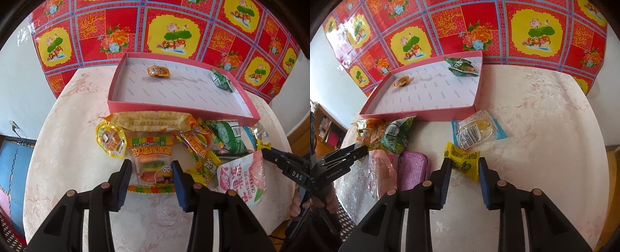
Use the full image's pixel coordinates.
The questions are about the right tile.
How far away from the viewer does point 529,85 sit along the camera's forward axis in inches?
7.01

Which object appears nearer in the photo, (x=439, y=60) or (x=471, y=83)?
(x=471, y=83)

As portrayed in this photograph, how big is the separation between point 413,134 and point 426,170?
0.069 meters

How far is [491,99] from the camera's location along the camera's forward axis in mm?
179

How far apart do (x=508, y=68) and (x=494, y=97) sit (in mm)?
99

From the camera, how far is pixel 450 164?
111mm

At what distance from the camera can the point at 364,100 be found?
444 mm

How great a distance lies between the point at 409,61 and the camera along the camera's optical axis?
0.259 metres

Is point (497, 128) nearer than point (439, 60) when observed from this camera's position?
Yes

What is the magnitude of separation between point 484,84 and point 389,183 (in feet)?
0.687

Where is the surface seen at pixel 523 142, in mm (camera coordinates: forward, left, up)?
(132, -70, -15)

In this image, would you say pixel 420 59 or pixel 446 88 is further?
pixel 420 59

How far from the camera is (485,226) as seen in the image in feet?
0.303

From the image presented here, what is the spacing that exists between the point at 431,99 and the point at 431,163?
4.59 inches

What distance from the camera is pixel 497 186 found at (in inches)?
2.87

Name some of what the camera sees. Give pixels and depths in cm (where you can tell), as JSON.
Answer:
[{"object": "pink shallow box", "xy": [418, 114], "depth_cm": 16.1}, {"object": "yellow snack packet", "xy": [463, 155], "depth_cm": 12.4}, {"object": "purple case", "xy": [413, 168], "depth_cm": 12.4}, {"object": "clear blue-edged packet", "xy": [476, 132]}]

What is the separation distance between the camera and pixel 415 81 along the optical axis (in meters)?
0.256

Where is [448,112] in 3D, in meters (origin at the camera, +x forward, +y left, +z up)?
(0.148, 0.022, 0.022)
